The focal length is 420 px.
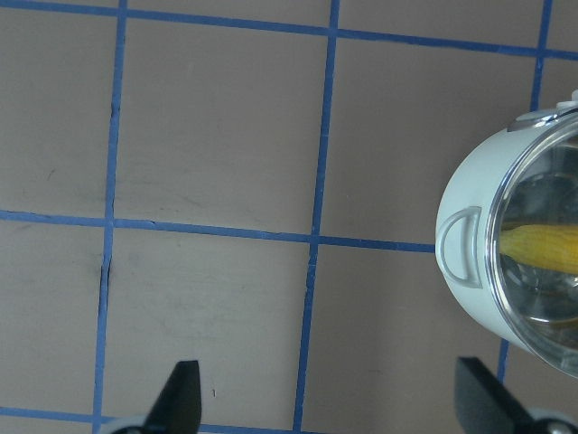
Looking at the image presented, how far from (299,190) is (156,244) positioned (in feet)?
0.587

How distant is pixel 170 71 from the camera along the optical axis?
479mm

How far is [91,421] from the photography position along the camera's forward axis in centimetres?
50.1

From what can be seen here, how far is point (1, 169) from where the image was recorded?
483mm

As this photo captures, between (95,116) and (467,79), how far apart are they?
17.01 inches

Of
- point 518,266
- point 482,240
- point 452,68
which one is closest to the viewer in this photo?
point 482,240

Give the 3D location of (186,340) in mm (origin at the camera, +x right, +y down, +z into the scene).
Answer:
(-127, 148, 497)

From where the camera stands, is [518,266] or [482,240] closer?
[482,240]

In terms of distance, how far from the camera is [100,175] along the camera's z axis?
0.485m

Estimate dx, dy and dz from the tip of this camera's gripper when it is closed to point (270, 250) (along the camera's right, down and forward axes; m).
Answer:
(-0.038, -0.019, 0.332)

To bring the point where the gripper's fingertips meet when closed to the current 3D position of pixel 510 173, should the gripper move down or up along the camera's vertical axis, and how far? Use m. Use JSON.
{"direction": "up", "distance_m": 0.096}

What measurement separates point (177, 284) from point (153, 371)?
10.9 cm

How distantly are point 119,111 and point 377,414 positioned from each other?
47.0 cm

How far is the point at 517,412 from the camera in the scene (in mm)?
110

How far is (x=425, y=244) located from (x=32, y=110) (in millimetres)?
482

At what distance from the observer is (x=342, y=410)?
50.4 centimetres

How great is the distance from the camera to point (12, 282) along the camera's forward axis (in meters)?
0.490

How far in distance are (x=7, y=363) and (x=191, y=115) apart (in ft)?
1.207

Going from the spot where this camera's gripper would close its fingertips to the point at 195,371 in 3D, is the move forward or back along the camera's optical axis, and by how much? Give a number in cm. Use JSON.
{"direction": "back", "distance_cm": 1.9}

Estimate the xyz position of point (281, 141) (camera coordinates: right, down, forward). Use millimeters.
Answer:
(-14, -87, 486)

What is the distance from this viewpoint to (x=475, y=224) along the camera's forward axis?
0.380 meters

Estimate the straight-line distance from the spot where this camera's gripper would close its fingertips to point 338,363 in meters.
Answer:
0.363

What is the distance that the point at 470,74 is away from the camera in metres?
0.483

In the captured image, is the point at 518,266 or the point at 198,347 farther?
the point at 198,347

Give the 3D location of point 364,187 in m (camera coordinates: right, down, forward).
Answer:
(0.084, -0.034, 0.490)

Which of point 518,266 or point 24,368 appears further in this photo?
point 24,368

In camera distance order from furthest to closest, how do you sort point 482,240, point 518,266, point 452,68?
point 452,68
point 518,266
point 482,240
